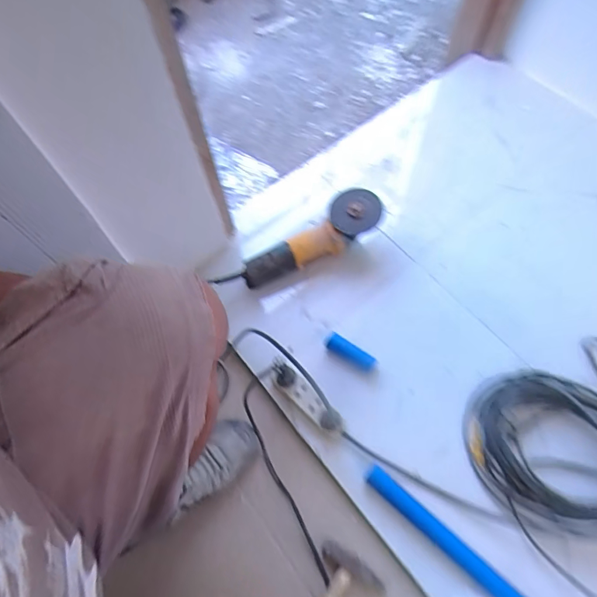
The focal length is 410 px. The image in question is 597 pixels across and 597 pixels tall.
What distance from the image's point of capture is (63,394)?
0.290 m

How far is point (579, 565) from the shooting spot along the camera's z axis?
0.578 metres

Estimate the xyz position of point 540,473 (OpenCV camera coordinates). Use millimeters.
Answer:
(372, 269, 633)

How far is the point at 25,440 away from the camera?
0.953 ft

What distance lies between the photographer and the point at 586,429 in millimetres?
660

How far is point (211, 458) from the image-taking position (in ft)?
2.131

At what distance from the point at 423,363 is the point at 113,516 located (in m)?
0.558

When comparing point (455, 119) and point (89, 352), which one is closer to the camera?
point (89, 352)

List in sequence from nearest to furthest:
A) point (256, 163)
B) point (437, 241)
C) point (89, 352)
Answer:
1. point (89, 352)
2. point (437, 241)
3. point (256, 163)

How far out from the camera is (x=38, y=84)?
55.3 centimetres

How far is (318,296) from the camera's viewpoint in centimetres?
80.5

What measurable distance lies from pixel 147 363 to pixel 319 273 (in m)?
0.543

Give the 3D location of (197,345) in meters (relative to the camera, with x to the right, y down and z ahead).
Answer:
(-0.075, 0.035, 0.306)

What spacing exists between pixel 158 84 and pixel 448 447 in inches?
26.72

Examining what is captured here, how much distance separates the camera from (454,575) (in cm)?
59.1

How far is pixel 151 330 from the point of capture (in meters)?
0.295

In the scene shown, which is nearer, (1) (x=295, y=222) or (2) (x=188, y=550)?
(2) (x=188, y=550)

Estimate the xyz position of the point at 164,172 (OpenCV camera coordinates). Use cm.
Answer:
(-20.9, -19.7, 64.4)

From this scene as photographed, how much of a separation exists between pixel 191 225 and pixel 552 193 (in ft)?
2.518

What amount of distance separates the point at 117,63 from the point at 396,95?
2.727 feet

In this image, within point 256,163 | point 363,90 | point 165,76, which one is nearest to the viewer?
point 165,76

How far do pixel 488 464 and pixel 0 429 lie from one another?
0.647m
